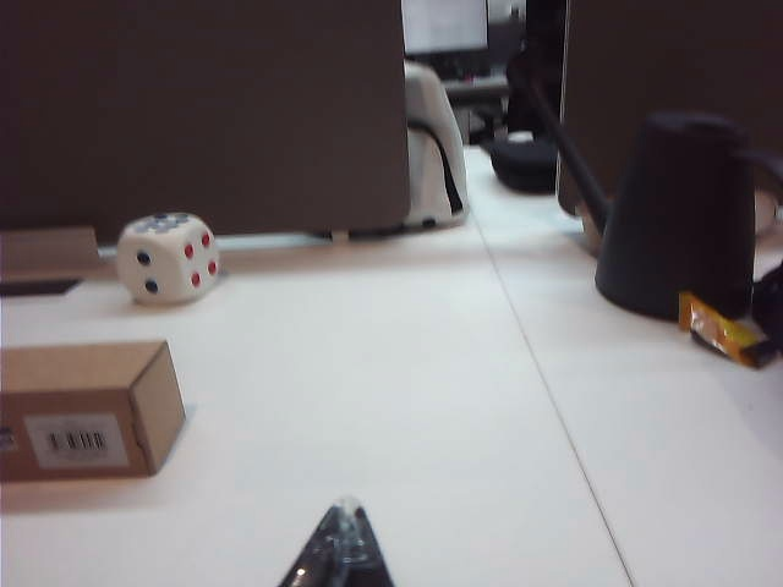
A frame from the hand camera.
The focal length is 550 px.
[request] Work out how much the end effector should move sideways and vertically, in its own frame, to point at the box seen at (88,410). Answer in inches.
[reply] The sideways and vertical offset from the gripper's axis to the box seen at (88,410) is 7.5 in to the left and 6.5 in down.
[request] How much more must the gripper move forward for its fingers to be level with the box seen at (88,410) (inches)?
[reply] 7.7 in from the fingertips.
